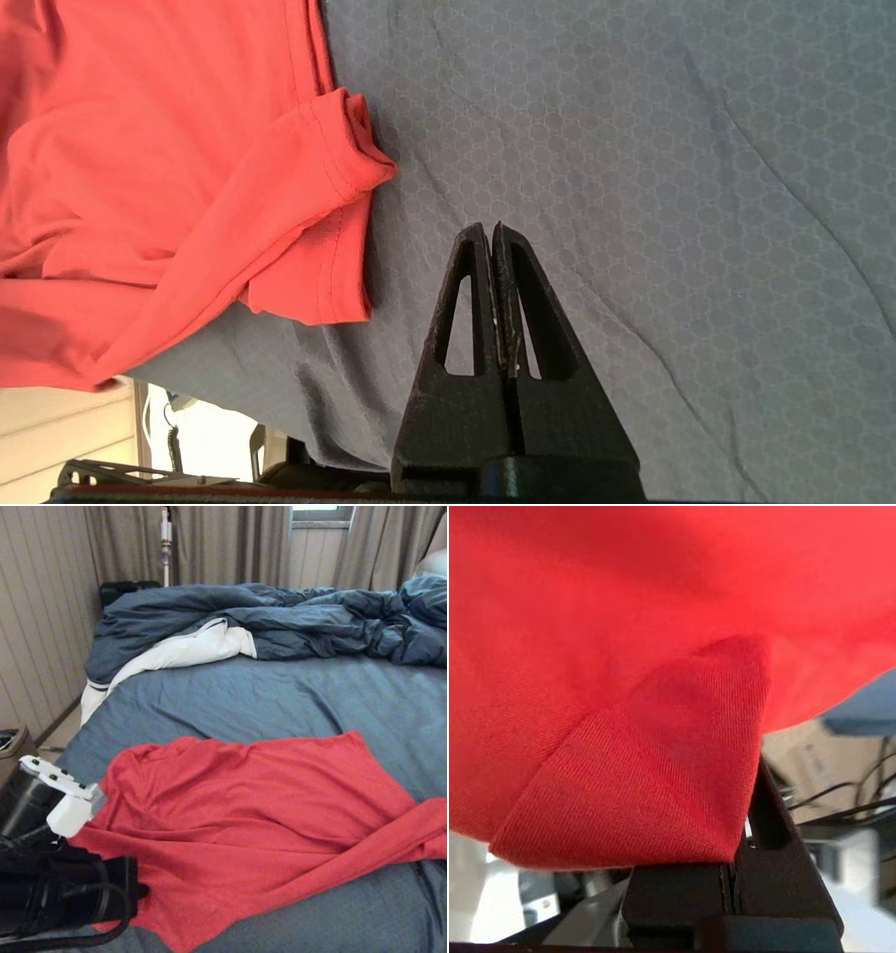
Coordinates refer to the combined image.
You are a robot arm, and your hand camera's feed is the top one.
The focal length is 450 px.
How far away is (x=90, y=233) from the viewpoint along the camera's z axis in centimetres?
33.5

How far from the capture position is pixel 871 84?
133mm

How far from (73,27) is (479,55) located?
1.101ft

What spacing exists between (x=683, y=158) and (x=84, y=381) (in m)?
0.480

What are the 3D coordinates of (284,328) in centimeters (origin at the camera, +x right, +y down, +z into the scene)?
(-9.0, 3.9, 24.8)

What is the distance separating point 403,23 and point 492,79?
5.0 cm

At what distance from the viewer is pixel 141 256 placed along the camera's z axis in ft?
1.001

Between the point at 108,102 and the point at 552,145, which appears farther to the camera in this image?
the point at 108,102

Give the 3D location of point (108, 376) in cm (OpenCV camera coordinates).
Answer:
(-28.4, 10.1, 37.9)

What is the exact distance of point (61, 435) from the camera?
1191 millimetres

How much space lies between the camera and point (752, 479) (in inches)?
6.32

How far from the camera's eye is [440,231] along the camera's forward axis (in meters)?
0.199

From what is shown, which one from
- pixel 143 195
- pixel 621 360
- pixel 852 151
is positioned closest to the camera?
pixel 852 151

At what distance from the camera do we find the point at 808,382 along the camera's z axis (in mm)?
148

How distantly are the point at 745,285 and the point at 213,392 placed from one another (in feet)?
1.140

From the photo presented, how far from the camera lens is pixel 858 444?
0.474 feet

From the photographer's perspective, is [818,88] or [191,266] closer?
[818,88]

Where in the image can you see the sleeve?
(329, 211)
